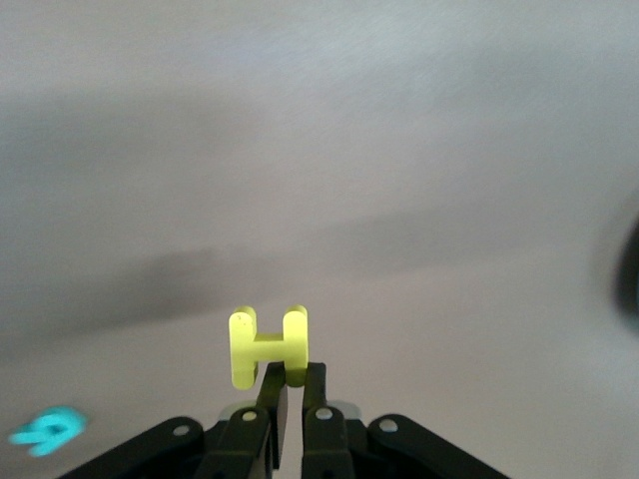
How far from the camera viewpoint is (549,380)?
0.371 m

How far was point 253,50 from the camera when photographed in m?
0.214

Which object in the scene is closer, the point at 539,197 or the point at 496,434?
the point at 539,197

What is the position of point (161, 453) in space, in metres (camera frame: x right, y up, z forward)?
(-0.041, -0.055, 0.098)

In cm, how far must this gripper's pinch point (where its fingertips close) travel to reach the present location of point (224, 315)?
11.8

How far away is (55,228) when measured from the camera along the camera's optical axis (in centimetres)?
22.2

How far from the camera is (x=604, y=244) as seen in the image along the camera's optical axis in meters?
0.325

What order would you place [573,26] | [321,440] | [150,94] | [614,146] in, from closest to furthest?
[321,440], [150,94], [573,26], [614,146]

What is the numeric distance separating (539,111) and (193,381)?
1.024 ft

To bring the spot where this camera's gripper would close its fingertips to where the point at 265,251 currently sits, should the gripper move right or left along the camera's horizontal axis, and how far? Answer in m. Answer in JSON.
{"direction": "left", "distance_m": 0.027}

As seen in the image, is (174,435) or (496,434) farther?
(496,434)

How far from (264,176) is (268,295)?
8.4 centimetres

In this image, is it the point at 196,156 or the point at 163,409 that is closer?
the point at 196,156

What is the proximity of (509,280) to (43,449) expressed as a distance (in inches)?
14.38

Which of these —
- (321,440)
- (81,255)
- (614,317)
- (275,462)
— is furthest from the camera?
(614,317)

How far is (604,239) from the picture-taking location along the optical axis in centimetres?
32.3

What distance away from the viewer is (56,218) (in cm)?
22.1

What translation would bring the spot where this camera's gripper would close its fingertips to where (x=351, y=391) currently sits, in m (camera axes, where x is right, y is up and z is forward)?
(0.036, -0.065, 0.154)

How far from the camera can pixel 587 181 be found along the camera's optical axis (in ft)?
0.977

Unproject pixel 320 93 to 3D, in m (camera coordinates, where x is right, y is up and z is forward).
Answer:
(0.000, 0.088, 0.230)

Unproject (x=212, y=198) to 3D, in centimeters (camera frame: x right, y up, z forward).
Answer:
(-6.7, 2.6, 23.7)

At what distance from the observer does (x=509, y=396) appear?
366 mm

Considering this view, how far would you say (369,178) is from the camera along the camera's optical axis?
10.07 inches

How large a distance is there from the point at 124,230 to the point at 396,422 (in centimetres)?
19.6

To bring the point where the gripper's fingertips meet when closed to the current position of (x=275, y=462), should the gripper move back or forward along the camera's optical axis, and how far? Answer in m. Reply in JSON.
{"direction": "back", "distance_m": 0.037}

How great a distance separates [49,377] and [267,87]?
0.235 m

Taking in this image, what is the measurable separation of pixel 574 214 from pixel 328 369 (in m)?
0.232
